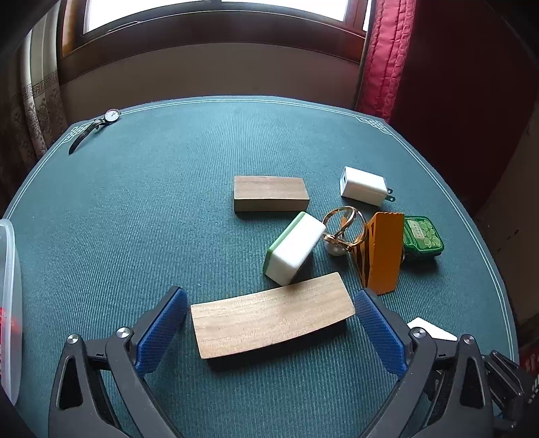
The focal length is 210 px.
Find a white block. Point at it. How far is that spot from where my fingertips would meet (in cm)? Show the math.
Where the fingertips would meet: pixel (268, 281), depth ~ 13.1 cm
White block: pixel (292, 247), depth ~ 11.1 cm
Forward = object depth - fingertip depth = 11.1 - 13.1 = -2.0 cm
Right of the fingertips ~ 1.3 cm
Down from the fingertips ~ -2.4 cm
Straight-line distance = sqrt(forward**2 + right**2 + down**2) = sqrt((-2.0)**2 + 1.3**2 + (-2.4)**2) = 3.4 cm
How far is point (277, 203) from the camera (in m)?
0.16
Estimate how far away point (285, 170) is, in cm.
20.0
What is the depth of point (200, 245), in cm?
13.7
